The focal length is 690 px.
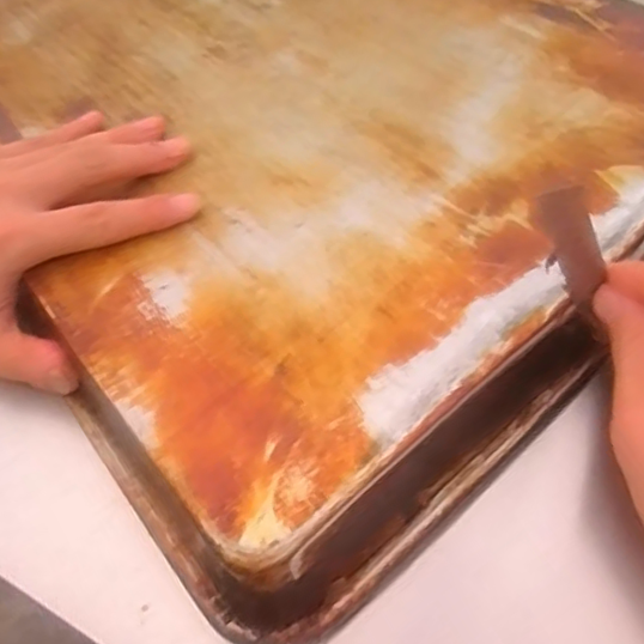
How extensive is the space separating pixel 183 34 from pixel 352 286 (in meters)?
0.256

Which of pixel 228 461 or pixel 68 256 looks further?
pixel 68 256

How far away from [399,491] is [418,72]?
0.238 metres

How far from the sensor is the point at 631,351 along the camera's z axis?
10.42 inches

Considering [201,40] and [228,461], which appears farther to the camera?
[201,40]

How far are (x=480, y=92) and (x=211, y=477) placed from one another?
0.246 m

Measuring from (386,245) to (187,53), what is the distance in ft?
0.725

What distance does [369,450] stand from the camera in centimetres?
26.5

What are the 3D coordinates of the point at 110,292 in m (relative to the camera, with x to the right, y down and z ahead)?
(-0.100, -0.014, 0.328)

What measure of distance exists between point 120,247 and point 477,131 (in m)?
0.191

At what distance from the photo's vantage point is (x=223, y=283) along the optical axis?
12.57 inches

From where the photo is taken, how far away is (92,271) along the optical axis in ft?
1.106

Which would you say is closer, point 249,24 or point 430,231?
point 430,231

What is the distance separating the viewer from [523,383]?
11.49 inches

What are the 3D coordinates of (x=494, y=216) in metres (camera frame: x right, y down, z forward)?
(0.080, -0.050, 0.318)

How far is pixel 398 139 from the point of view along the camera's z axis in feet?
1.173

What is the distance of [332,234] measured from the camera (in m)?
0.328

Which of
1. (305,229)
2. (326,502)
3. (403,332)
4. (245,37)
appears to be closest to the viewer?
(326,502)

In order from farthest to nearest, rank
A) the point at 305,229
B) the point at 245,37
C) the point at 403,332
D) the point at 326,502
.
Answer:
the point at 245,37 > the point at 305,229 > the point at 403,332 > the point at 326,502

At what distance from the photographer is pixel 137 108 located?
16.21 inches

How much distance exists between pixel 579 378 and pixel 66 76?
35.9 cm

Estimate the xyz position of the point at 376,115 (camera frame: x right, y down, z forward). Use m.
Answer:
(0.030, -0.114, 0.371)

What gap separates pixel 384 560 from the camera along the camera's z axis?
0.277m
